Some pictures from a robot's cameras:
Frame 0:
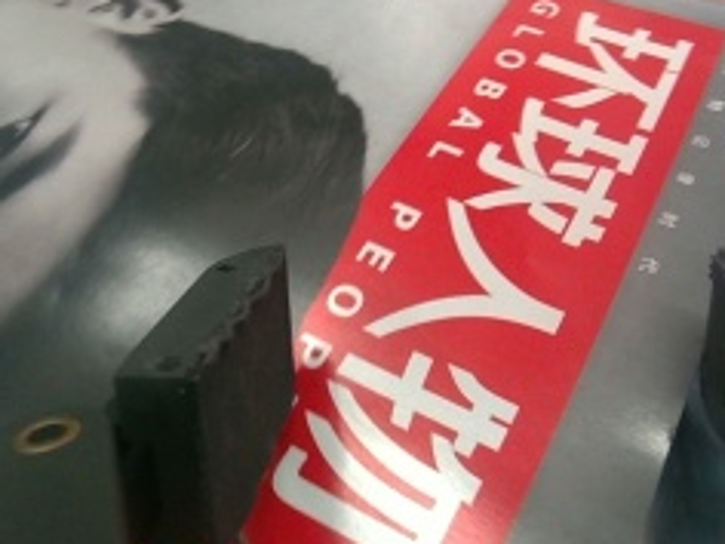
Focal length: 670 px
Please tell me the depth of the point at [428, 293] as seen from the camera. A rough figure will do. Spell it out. ten centimetres
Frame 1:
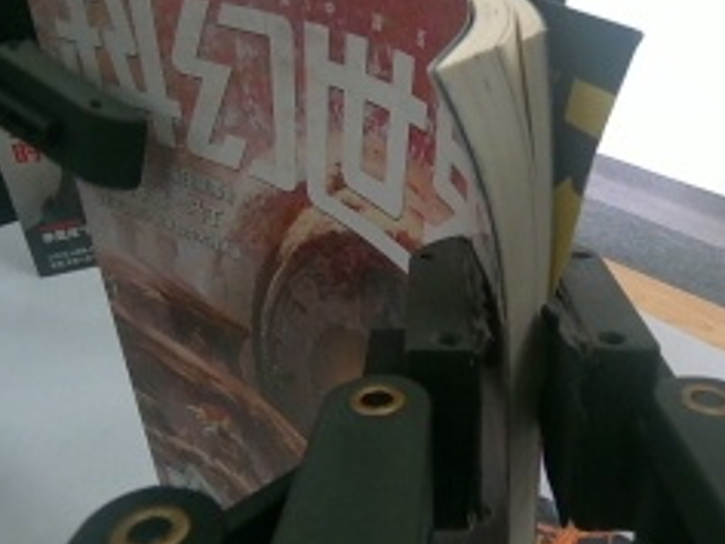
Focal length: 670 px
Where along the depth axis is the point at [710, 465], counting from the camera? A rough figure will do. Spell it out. six centimetres
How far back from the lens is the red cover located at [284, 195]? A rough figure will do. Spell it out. sixteen centimetres
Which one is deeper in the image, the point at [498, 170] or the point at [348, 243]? the point at [348, 243]
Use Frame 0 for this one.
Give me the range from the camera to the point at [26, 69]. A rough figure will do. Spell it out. sixteen centimetres
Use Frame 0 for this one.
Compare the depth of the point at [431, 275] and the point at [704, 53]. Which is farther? the point at [704, 53]
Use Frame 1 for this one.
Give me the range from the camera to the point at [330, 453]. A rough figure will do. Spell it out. six centimetres
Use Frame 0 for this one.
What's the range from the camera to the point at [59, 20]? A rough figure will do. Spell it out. seventeen centimetres
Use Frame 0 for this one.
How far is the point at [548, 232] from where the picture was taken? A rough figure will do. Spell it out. ten centimetres
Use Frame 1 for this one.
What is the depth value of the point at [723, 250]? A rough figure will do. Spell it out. one hundred sixty-six centimetres
